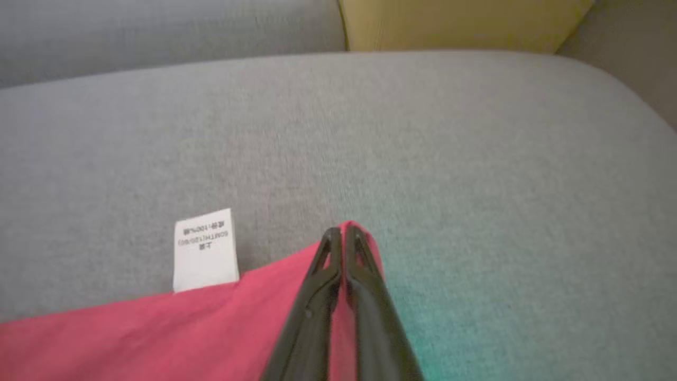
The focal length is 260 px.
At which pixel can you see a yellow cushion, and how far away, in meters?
(460, 21), 0.299 meters

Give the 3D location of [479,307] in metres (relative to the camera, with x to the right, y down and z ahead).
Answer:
(0.068, 0.046, 0.126)

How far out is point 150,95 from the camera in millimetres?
187

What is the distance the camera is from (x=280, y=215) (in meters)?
0.141

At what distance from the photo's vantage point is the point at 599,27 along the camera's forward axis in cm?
31.5

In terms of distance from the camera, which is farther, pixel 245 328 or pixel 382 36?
pixel 382 36

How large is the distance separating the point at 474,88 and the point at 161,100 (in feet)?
0.779

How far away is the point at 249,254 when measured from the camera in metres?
0.131

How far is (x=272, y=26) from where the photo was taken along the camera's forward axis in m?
0.319

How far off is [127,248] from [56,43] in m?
0.342

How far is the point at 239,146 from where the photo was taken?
6.42 inches

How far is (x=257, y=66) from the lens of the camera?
8.28 inches

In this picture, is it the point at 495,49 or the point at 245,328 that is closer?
the point at 245,328

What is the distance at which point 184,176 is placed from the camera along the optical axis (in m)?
0.151

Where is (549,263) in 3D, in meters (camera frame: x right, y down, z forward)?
(0.113, 0.028, 0.138)

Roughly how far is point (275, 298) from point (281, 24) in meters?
0.345

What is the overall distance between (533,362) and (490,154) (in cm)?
12.0

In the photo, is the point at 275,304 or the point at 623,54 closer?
the point at 275,304
